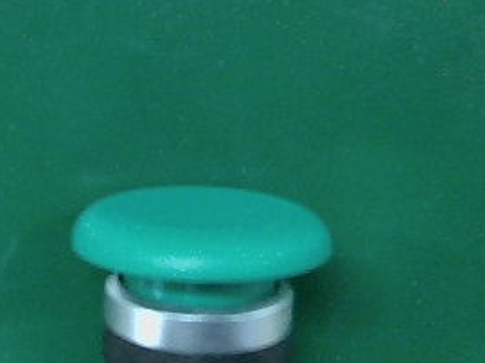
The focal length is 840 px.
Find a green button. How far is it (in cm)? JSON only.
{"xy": [200, 248], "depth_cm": 12.0}
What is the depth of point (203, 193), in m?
0.138
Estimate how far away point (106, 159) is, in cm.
14.0
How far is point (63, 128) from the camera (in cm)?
14.0
